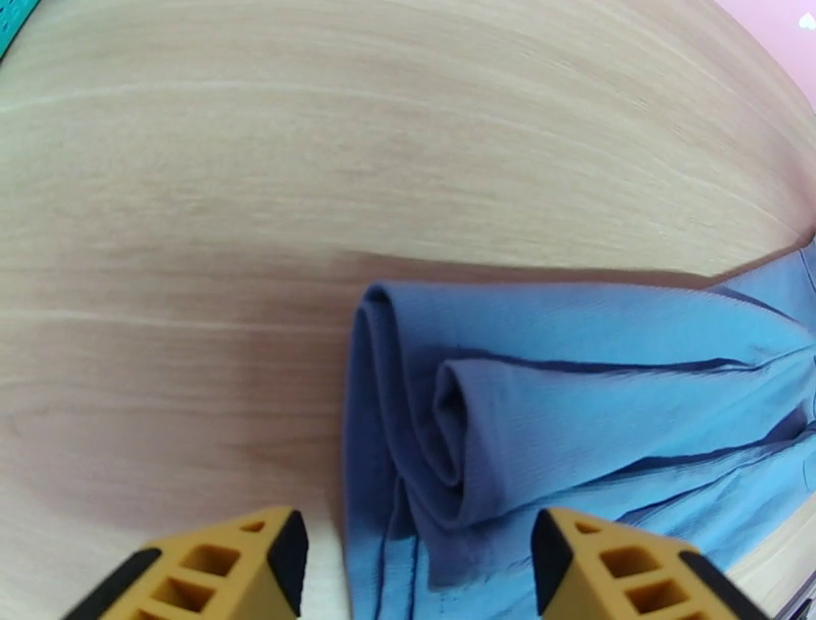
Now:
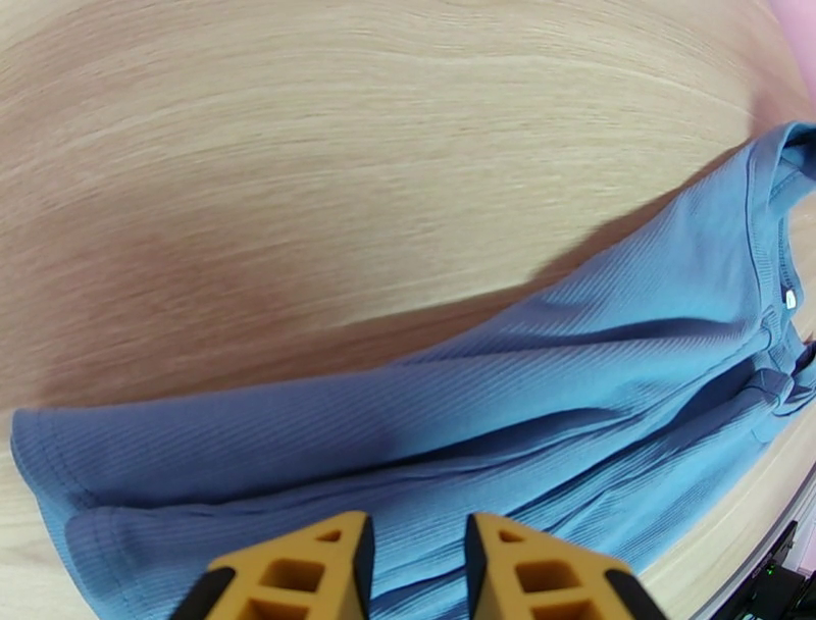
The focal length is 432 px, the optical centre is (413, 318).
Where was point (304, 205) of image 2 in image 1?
[627, 231]
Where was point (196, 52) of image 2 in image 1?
[566, 107]
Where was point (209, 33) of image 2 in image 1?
[571, 99]
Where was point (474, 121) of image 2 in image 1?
[693, 215]
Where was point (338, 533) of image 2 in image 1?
on the gripper
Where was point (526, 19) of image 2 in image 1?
[710, 159]
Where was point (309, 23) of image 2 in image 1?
[621, 123]
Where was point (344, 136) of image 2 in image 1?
[643, 199]
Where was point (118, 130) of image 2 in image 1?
[522, 129]
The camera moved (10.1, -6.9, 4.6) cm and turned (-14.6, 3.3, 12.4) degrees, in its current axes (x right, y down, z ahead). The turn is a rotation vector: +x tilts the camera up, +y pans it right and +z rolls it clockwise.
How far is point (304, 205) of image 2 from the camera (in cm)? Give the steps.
In image 1: (627, 231)
Lens distortion: too large to triangulate
Depth ≈ 11.3 cm
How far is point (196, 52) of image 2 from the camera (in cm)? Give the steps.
In image 1: (566, 107)
Lens distortion: too large to triangulate
Depth ≈ 9.7 cm
